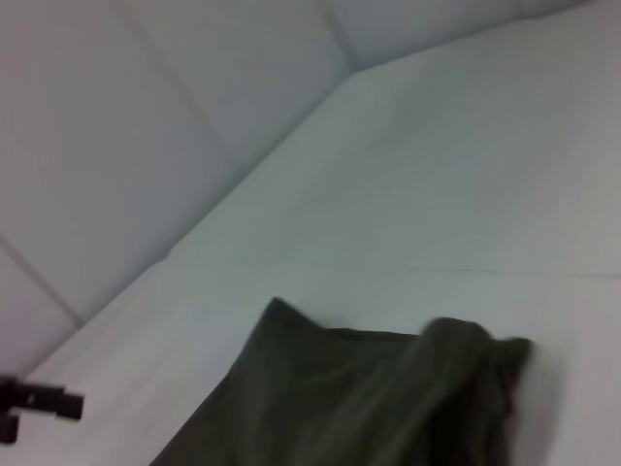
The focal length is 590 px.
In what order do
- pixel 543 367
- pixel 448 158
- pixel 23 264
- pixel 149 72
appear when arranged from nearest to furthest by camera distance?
pixel 543 367 < pixel 448 158 < pixel 23 264 < pixel 149 72

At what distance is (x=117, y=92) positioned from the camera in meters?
0.891

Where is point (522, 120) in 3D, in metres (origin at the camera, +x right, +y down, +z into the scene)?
(0.247, -0.138, 0.712)

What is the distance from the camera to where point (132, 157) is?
905 mm

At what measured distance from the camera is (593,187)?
0.536 metres

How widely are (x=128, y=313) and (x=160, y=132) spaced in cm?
30.7

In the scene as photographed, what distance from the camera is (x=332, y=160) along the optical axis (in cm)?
90.1

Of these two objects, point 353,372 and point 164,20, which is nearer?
point 353,372

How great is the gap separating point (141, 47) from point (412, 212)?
530mm

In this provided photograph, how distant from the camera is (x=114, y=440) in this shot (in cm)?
55.0

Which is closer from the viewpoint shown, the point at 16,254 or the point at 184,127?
the point at 16,254

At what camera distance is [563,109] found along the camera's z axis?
689 mm

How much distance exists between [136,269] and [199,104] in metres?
0.291

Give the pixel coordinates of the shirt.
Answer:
[369,398]

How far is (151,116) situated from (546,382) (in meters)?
0.732

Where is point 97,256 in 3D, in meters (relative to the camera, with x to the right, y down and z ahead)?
(-0.322, 0.031, 0.872)

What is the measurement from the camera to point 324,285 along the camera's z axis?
0.608 metres

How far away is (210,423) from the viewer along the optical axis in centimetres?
50.2
